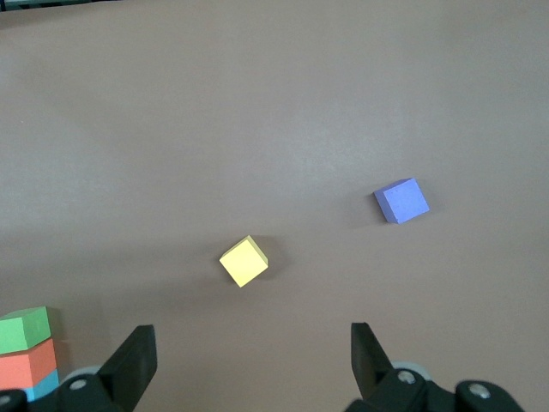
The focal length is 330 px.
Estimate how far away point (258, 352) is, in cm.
63.5
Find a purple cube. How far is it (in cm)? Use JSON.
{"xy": [401, 199], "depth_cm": 55.7}
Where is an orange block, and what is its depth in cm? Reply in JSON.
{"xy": [23, 368], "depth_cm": 57.4}
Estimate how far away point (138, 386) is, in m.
0.131
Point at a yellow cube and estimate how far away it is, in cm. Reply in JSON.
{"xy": [244, 261], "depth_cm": 56.4}
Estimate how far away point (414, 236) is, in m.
0.619
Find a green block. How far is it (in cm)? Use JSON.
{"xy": [23, 328], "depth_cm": 57.5}
